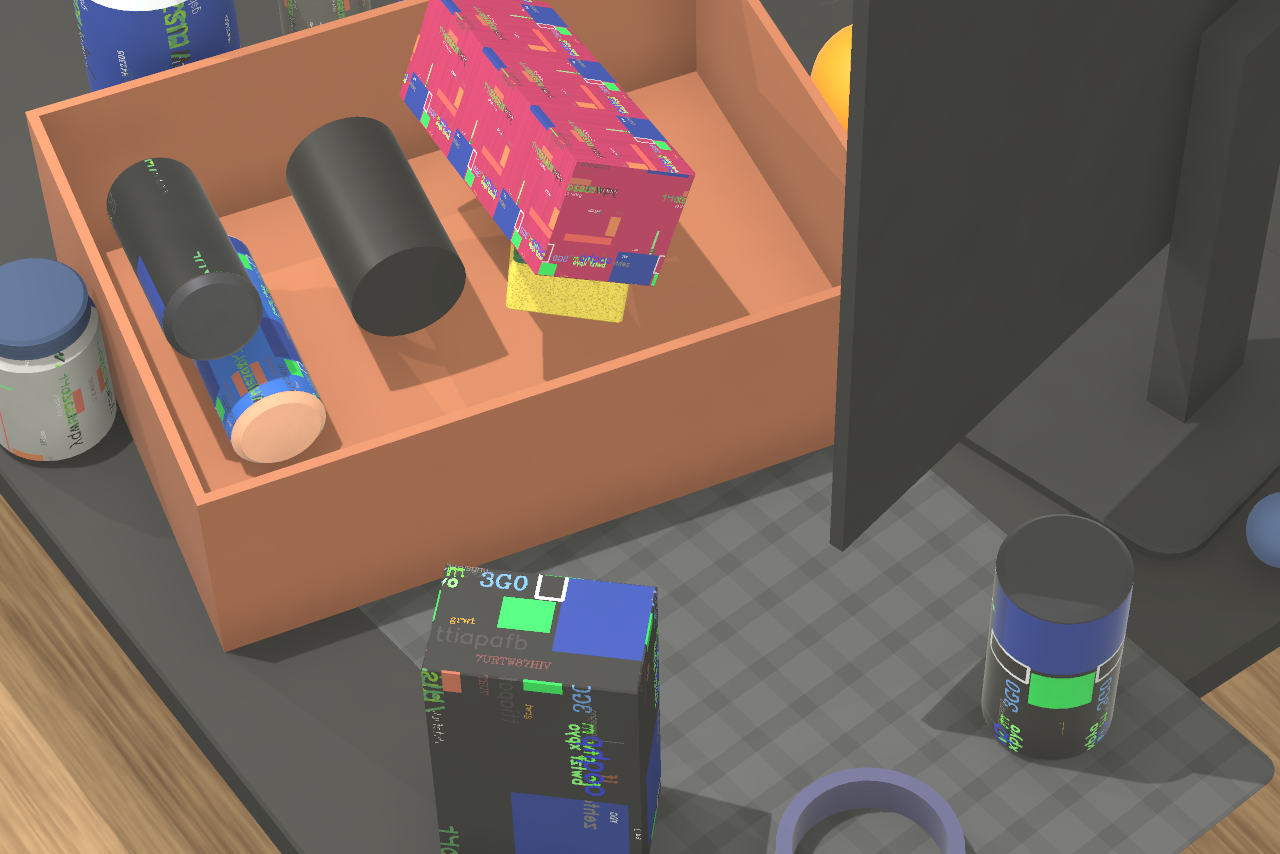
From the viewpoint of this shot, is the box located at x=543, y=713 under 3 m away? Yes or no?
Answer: Yes
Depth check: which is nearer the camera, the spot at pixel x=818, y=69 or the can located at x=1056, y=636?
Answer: The can located at x=1056, y=636
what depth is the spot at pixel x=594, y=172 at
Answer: Approx. 1.67 m
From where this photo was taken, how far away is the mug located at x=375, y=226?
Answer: Approx. 1.78 m
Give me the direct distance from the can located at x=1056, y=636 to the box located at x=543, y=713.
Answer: Approx. 0.25 m
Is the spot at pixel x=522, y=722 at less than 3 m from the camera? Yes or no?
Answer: Yes
